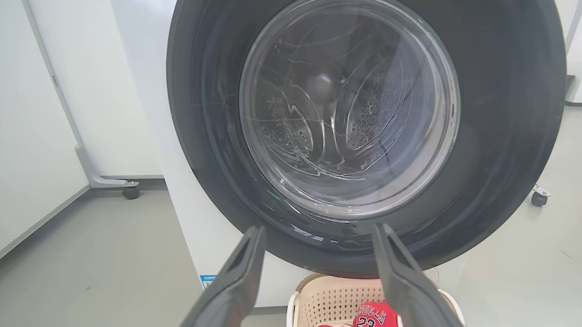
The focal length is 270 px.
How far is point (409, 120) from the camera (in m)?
0.43
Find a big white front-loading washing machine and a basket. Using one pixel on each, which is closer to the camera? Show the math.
Big white front-loading washing machine: pixel (353, 107), depth ≈ 44.3 cm
Basket: pixel (328, 297), depth ≈ 56.7 cm
Compare the depths: 44.3 < 56.7
Closer: big white front-loading washing machine
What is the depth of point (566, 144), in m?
1.65
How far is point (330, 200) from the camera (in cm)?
47.7
